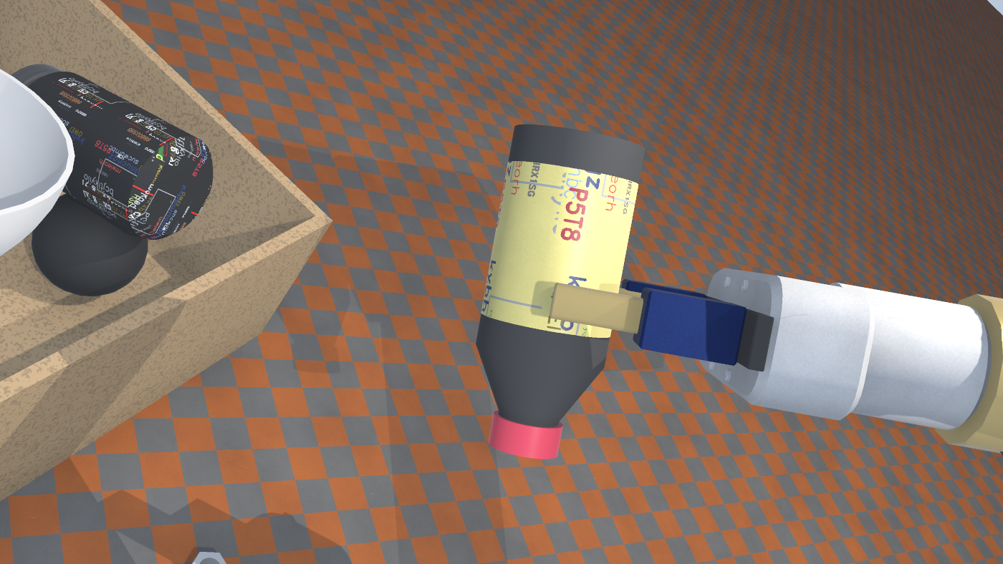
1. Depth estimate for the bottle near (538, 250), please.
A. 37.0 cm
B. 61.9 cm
A
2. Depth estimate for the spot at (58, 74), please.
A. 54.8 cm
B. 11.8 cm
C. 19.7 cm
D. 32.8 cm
A
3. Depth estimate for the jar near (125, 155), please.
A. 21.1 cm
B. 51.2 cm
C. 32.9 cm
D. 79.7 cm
B
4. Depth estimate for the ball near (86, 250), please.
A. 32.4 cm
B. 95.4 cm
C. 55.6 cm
C
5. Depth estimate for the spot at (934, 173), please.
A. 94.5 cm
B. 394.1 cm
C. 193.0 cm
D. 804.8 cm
C
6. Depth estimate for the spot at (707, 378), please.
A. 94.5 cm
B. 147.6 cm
A
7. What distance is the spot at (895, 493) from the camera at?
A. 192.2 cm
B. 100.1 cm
B
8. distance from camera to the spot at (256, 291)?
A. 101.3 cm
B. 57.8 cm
B
